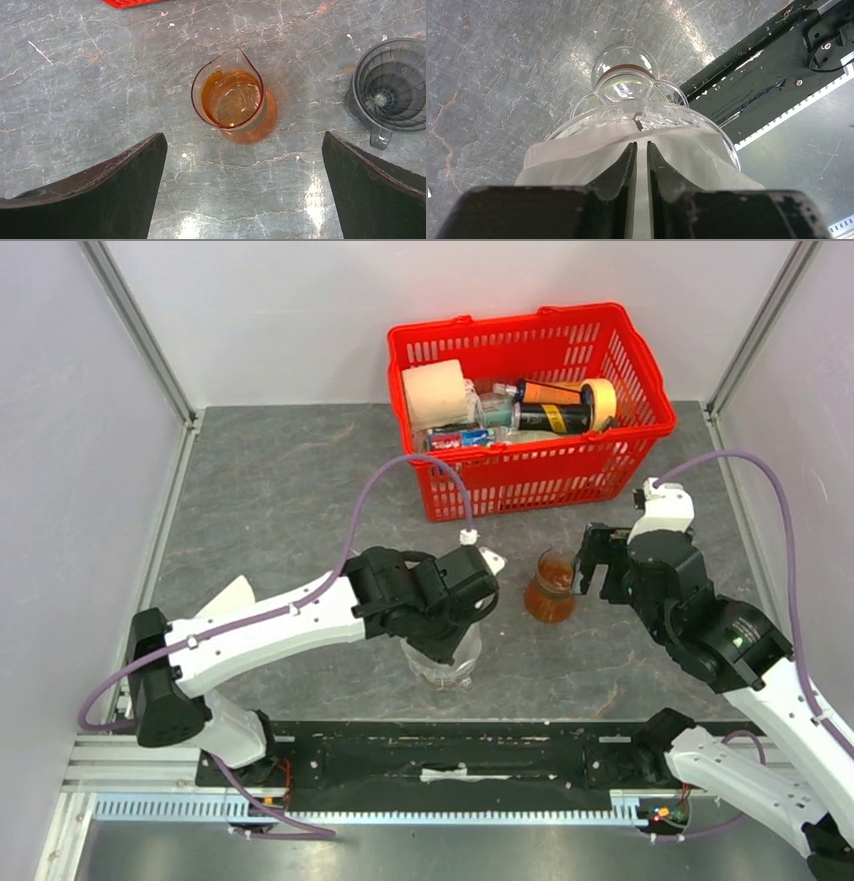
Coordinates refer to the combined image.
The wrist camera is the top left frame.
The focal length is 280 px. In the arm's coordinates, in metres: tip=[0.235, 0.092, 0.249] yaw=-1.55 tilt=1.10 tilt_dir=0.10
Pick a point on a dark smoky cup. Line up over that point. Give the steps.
Dark smoky cup: at (405, 85)
Where the gripper would land: (272, 156)
Error right in the picture ≈ 0.168 m
Error up in the picture ≈ 0.082 m
Picture right, in the arm's axes = (cos(yaw), sin(yaw)) = (cos(-1.55), sin(-1.55)) = (0.021, -1.000)
Picture up, in the arm's axes = (-sin(yaw), cos(yaw)) = (1.000, 0.021)
Move = error right · picture right + error up · picture up = 0.168 · (0.021, -1.000) + 0.082 · (1.000, 0.021) = (0.086, -0.166) m
New position = tip + move = (0.235, 0.092) + (0.086, -0.166) = (0.321, -0.074) m
Distance to move = √(0.086² + (-0.166)²) = 0.187 m
Lined up before the move (within 0.02 m)? 0.187 ≥ 0.02, so no
